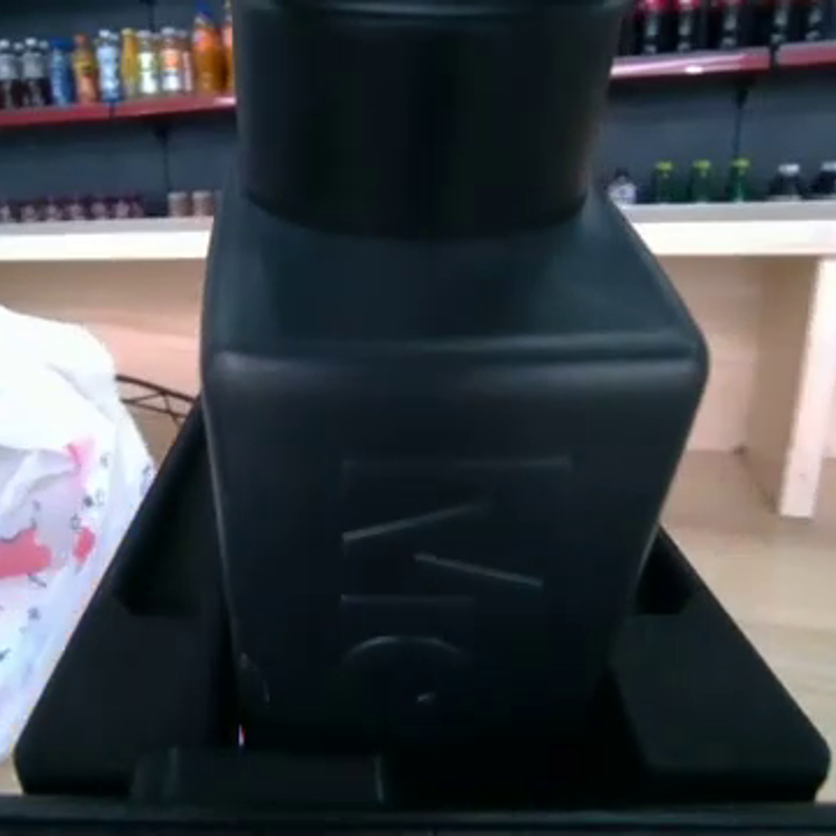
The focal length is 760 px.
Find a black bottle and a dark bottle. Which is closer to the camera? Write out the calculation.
Black bottle: pixel (456, 349), depth: about 5.3 cm
Dark bottle: pixel (781, 182), depth: about 168.6 cm
Compare the depths: 5.3 < 168.6
Closer to the camera: black bottle
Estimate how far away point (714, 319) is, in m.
0.506
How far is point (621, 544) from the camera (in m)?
0.062
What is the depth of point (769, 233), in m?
0.384
